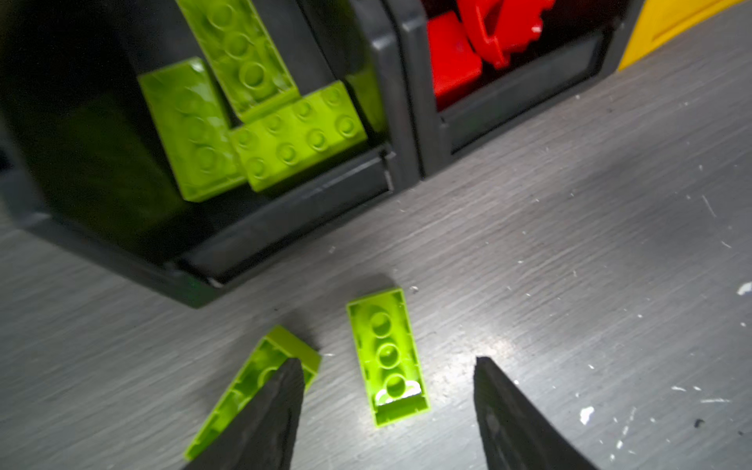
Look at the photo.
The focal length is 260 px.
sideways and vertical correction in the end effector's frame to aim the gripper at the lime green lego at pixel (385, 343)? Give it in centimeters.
You'd move 0.1 centimeters to the right and 2.9 centimeters down.
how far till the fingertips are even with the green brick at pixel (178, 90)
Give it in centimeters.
8.8 centimeters along the approach axis.
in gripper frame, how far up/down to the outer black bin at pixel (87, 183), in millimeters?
The TCP, moving up or down in the gripper's own frame to center on the outer black bin at pixel (87, 183), needs to go 58 millimeters up.
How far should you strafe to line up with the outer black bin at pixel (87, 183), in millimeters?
About 107 millimeters to the left.
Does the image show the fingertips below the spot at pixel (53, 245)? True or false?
True.
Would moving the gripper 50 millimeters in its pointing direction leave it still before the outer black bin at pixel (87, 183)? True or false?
false
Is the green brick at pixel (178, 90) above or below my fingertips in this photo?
The green brick at pixel (178, 90) appears above the fingertips in the photo.
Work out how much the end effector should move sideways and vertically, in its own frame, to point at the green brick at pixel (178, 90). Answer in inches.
The sideways and vertical offset from the gripper's axis to the green brick at pixel (178, 90) is 4.2 inches to the left and 3.4 inches up.
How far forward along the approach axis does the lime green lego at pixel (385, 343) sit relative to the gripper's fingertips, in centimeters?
Around 3.7 centimeters forward.
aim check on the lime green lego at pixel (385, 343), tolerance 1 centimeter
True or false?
false
